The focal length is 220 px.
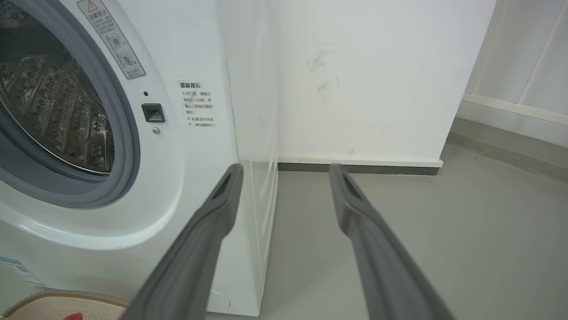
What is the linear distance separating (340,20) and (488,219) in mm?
837

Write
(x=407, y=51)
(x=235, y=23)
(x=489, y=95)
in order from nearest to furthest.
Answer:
(x=235, y=23) < (x=407, y=51) < (x=489, y=95)

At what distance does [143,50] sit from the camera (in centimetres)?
22.1

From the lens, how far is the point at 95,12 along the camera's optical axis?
0.21 metres

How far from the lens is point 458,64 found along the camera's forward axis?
0.73 metres

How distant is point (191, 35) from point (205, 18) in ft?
0.07

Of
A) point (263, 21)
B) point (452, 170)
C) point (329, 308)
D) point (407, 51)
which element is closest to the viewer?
point (263, 21)

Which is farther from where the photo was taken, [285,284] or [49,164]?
[285,284]

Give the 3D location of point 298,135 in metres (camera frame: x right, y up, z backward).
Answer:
(0.066, 0.092, -0.920)

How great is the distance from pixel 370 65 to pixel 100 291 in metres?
0.99

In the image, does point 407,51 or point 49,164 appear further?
point 407,51

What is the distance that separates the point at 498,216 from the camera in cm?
73.3

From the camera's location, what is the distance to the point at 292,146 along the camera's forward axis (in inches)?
37.38

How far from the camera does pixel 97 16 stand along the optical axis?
8.18 inches

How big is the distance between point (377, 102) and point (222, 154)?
2.406 feet

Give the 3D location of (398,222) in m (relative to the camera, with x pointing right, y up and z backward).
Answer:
(0.385, -0.218, -0.728)

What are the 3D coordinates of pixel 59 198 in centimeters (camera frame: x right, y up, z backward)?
(-37.5, -6.9, -35.3)

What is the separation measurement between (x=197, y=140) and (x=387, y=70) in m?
0.75

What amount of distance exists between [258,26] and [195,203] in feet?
0.96

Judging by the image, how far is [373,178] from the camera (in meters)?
0.94

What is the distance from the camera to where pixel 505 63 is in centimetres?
104.9

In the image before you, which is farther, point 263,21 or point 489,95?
point 489,95

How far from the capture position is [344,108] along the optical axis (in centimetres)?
84.4
